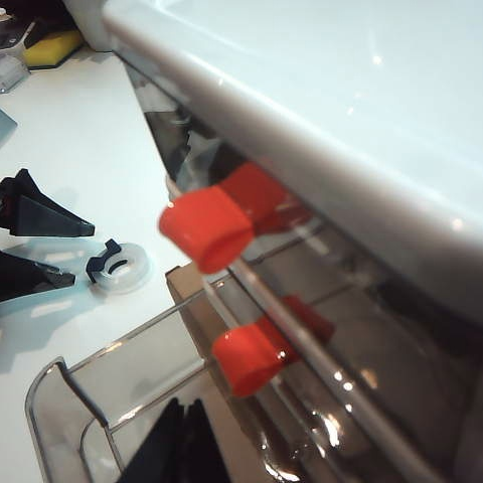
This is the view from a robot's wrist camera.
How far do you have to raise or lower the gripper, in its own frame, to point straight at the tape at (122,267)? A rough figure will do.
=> down by 15cm
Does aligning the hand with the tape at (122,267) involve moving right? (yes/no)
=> no
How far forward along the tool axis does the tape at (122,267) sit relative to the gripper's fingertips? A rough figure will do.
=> 27cm
